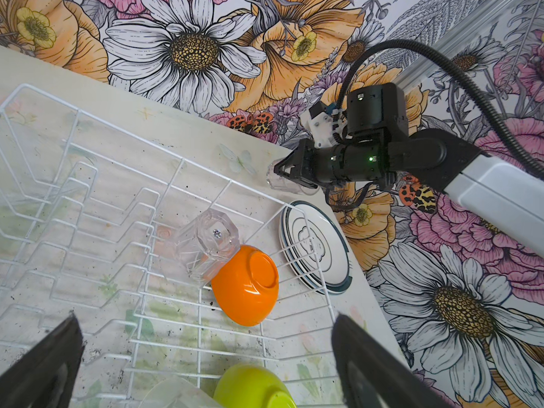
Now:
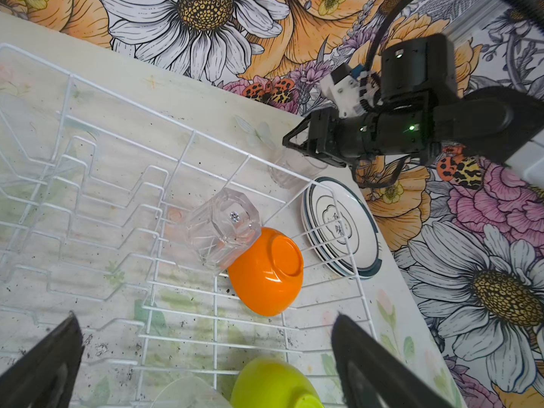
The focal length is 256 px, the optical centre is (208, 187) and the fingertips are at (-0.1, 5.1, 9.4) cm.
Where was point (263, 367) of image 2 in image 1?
[243, 371]
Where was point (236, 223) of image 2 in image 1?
[218, 239]
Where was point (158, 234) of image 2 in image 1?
[149, 248]
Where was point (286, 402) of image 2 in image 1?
[261, 399]
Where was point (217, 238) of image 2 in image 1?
[201, 252]
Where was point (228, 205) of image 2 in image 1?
[211, 223]
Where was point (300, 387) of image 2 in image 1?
[274, 386]
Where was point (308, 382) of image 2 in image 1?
[284, 386]
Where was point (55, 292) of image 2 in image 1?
[56, 300]
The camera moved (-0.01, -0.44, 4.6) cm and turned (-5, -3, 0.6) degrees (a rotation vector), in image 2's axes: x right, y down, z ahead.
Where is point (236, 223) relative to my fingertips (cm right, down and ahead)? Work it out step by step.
In image 1: (218, 239)
Lens distortion: small
With the camera's turn undone = (218, 239) rotated by (5, 3, -0.6) degrees = (232, 216)
Parallax in y = 216 - 223 = -7 px, too small to triangulate
Depth by eye ≈ 27.6 cm
Right of the camera ≈ 3.0 cm
Down from the camera ≈ 3.6 cm
Offset = (right, down, depth) - fingertips = (3.0, 3.6, 27.6) - (-0.1, 5.1, 9.4) = (3.1, -1.5, 18.2) cm
Would the fingertips close on that exact spot? no
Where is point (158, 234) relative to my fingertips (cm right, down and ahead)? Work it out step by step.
In image 1: (149, 248)
Lens distortion: small
With the camera's turn undone = (149, 248) rotated by (5, 3, -0.6) degrees = (164, 225)
Parallax in y = 225 - 234 = -9 px, too small to triangulate
Depth by eye ≈ 34.2 cm
Right of the camera ≈ -6.7 cm
Down from the camera ≈ 5.9 cm
Offset = (right, down, depth) - fingertips = (-6.7, 5.9, 34.2) - (-0.1, 5.1, 9.4) = (-6.6, 0.8, 24.8) cm
Would the fingertips close on that exact spot? no
